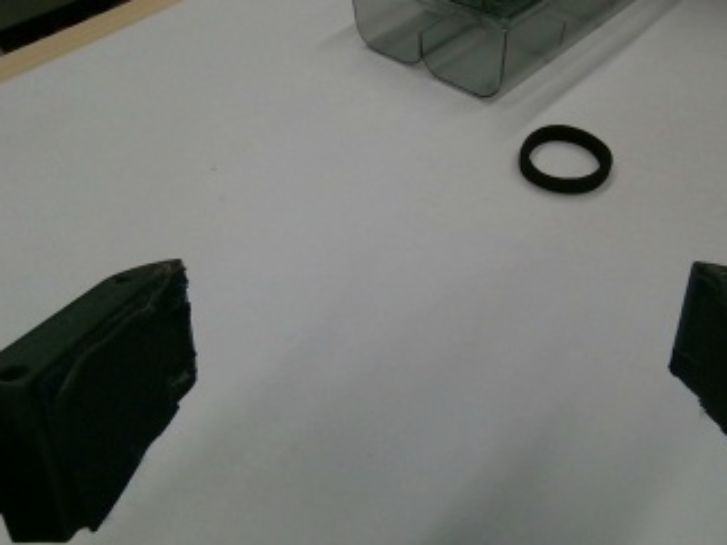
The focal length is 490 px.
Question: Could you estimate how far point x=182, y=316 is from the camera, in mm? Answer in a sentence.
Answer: I'd estimate 84 mm.

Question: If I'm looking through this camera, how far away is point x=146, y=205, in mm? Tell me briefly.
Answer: Around 263 mm.

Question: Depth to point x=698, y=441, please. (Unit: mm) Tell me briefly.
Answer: About 155 mm from the camera.

